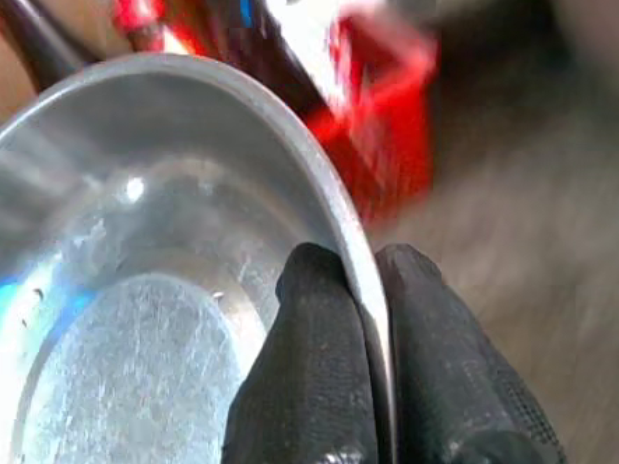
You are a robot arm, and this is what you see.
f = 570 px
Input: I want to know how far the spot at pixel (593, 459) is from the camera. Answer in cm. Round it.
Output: 18
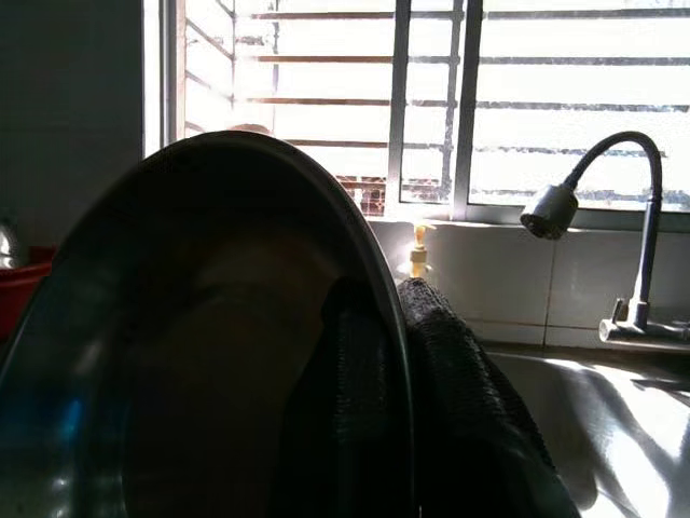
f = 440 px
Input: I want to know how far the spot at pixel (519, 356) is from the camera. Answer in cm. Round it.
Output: 62
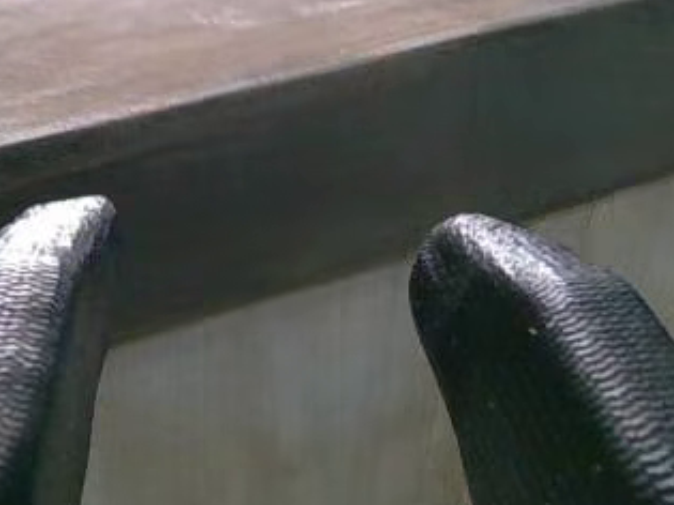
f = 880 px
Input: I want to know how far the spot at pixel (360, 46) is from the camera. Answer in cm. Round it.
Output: 26
